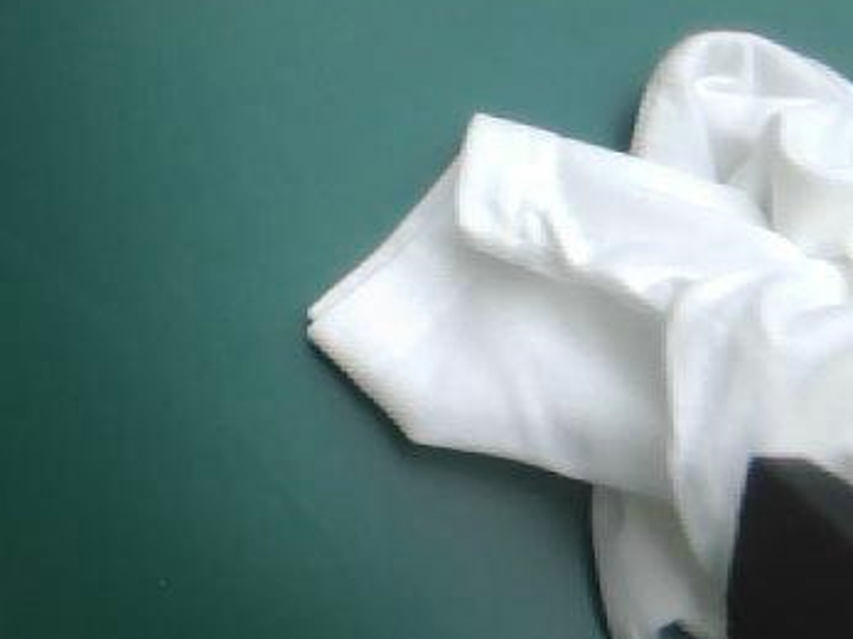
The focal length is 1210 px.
- By how much, and which way, is the cloth at x=797, y=239 off to the side of the gripper? Say it as you would aloud.
- Right by thirteen centimetres
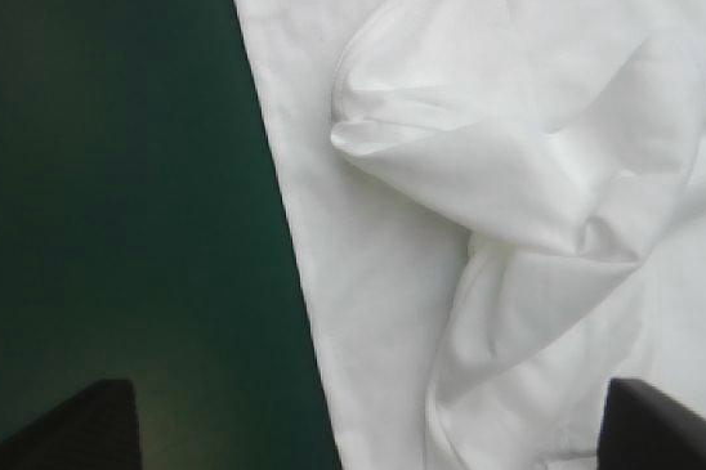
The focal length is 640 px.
- By how much, and which way, is the cloth at x=530, y=170 off to the side of the gripper? Say it as you would aloud.
- Right by six centimetres
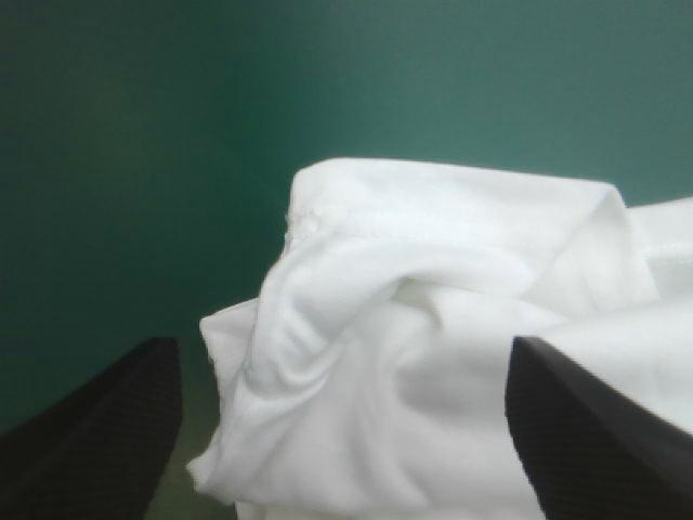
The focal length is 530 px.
- By how much, and which way, is the cloth at x=403, y=228 off to the side of the gripper? Say it as you would aloud.
- Right by two centimetres
